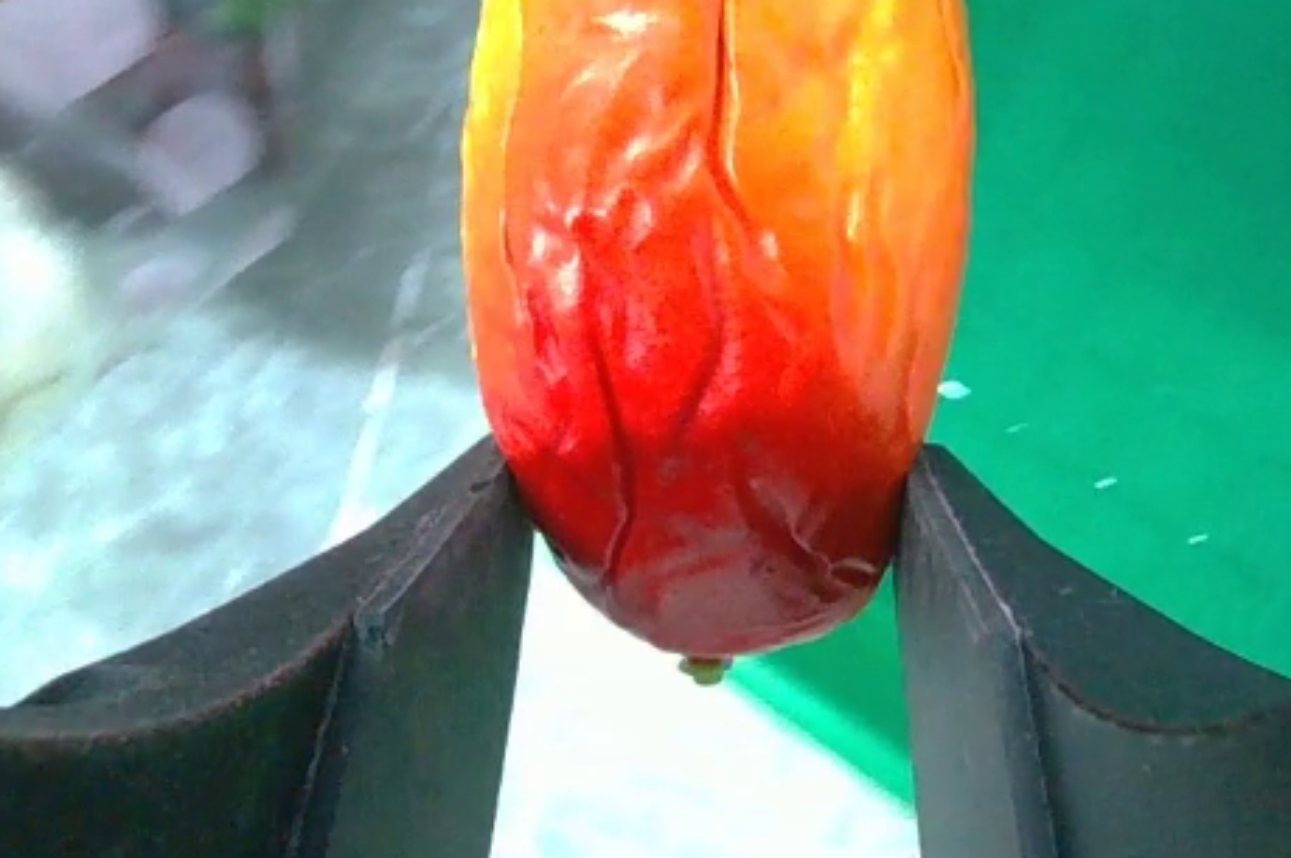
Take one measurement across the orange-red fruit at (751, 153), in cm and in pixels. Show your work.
Physical span ≈ 5.0 cm
Endpoints: (463, 144), (968, 161)
Span in the image = √((968 − 463)² + (161 − 144)²) = 505 px
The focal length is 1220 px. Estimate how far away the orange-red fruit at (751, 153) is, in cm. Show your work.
Distance = focal length × physical span / span in the image = 1220 × 5.0 / 505 = 12.1 cm
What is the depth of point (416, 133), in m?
0.36
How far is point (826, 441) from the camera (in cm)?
12.1
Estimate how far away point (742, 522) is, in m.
0.12
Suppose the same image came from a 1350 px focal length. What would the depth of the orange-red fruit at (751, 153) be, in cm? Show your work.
Distance = focal length × physical span / span in the image = 1350 × 5.0 / 505 = 13.4 cm
